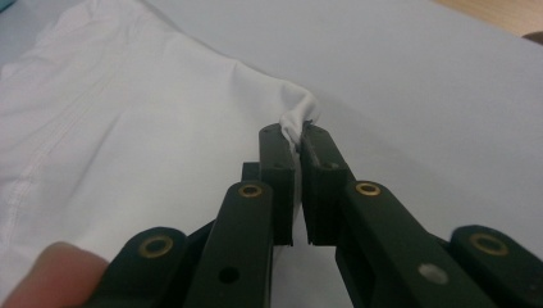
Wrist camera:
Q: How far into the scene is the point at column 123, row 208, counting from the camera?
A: Relative to the camera, the point at column 123, row 208 sits at a depth of 5.8 inches.
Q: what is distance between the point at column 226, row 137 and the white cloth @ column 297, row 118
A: Taking depth into account, the point at column 226, row 137 and the white cloth @ column 297, row 118 are 2.2 inches apart.
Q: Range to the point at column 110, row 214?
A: The photo places the point at column 110, row 214 at a depth of 5.8 inches.
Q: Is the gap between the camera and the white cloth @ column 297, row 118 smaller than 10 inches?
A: yes
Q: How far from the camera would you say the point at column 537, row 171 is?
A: Along the camera's viewing axis, the point at column 537, row 171 is 5.1 inches out.
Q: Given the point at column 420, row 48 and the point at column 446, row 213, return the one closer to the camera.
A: Comparing the point at column 420, row 48 with the point at column 446, row 213, the nearer to the camera is the point at column 446, row 213.
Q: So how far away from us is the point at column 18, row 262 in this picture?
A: The photo places the point at column 18, row 262 at a depth of 5.6 inches.
